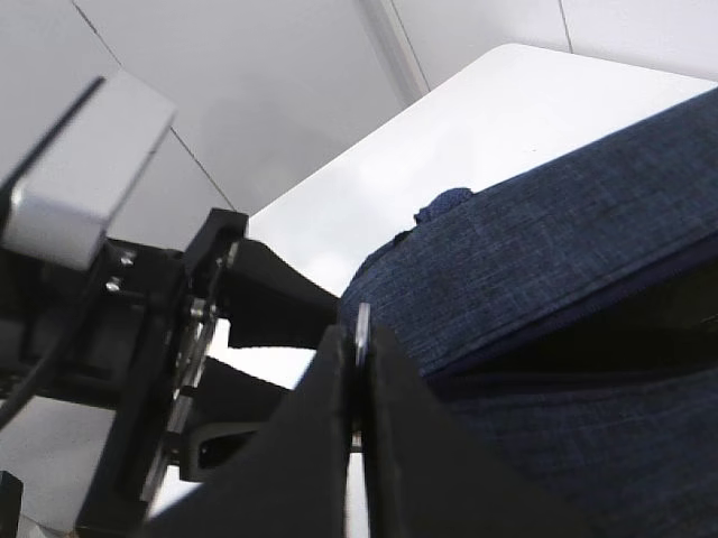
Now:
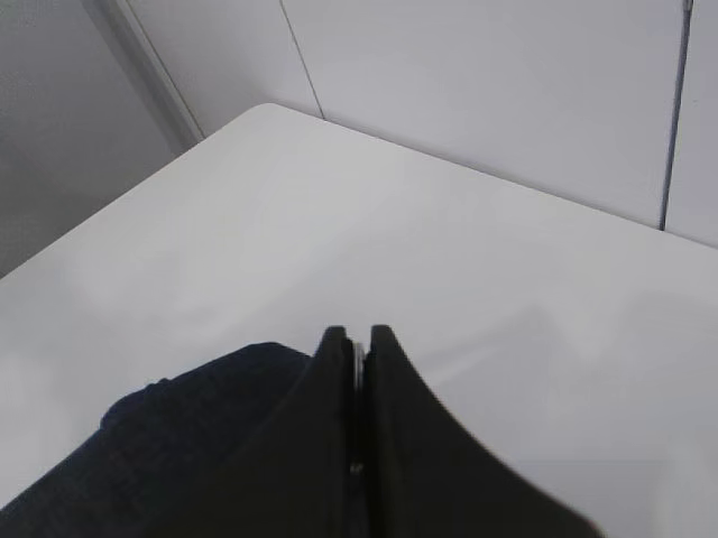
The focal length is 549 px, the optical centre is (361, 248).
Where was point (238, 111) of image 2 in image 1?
[471, 59]
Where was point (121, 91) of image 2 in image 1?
[361, 48]
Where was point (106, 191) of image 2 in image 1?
[340, 142]
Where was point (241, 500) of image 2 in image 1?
on the gripper
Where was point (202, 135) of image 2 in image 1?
[428, 89]
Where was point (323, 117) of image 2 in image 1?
[571, 50]
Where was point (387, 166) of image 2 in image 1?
[653, 94]
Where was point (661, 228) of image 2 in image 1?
out of view
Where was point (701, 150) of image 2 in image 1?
out of view
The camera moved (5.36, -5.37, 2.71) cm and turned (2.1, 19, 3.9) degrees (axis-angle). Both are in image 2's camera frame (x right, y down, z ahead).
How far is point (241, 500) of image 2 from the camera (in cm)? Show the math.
Match in image 1: it moves with the camera, so can't triangulate
Estimated depth ≈ 6.2 cm
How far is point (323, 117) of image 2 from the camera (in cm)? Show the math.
Match in image 1: (571, 50)
Lens distortion: small
With the camera's turn undone = (571, 50) rotated by (-2.1, -19, -3.9) degrees = (366, 77)
Shift in x = 366 − 323 = 43 px
Pixels from centre = 366 − 361 = 5 px
Depth = (focal length × move right − pixels from centre × move ahead) ÷ shift = (549 × 5.36 − 5 × 2.71) ÷ 43 = (2942.64 − 13.55) ÷ 43 = 2929.09 ÷ 43 = 68.1 cm
